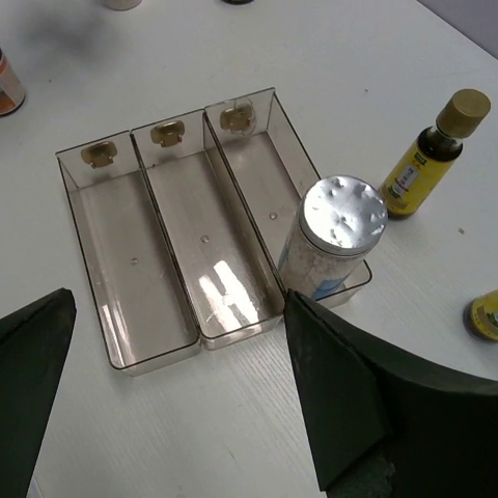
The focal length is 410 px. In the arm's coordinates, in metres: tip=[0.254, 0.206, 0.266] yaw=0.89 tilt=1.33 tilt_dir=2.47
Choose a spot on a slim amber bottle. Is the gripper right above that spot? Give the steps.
Slim amber bottle: at (425, 163)
Spot straight below the gripper: (200, 390)
Error right in the image ≈ 0.199 m
Error up in the image ≈ 0.174 m
Image right, in the arm's axes = (cos(yaw), sin(yaw)) = (cos(0.89), sin(0.89)) = (0.629, 0.777)
Image up, in the arm's axes = (-sin(yaw), cos(yaw)) = (-0.777, 0.629)
Move = error right * image right + error up * image up = 0.199 * (0.629, 0.777) + 0.174 * (-0.777, 0.629) = (-0.010, 0.264) m
New position = tip + move = (0.254, 0.206) + (-0.010, 0.264) = (0.244, 0.470) m
Length of the move = sqrt((-0.010)^2 + 0.264^2) = 0.264 m
Lined up (within 0.02 m)? 0.264 >= 0.02, so no
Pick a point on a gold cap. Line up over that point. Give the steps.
Gold cap: at (469, 106)
Spot straight below the gripper: (200, 390)
Error right in the image ≈ 0.207 m
Error up in the image ≈ 0.182 m
Image right, in the arm's axes = (cos(yaw), sin(yaw)) = (cos(0.89), sin(0.89)) = (0.629, 0.777)
Image up, in the arm's axes = (-sin(yaw), cos(yaw)) = (-0.777, 0.629)
Move = error right * image right + error up * image up = 0.207 * (0.629, 0.777) + 0.182 * (-0.777, 0.629) = (-0.011, 0.275) m
New position = tip + move = (0.254, 0.206) + (-0.011, 0.275) = (0.243, 0.481) m
Length of the move = sqrt((-0.011)^2 + 0.275^2) = 0.275 m
Already lined up (within 0.02 m)? 0.275 >= 0.02, so no
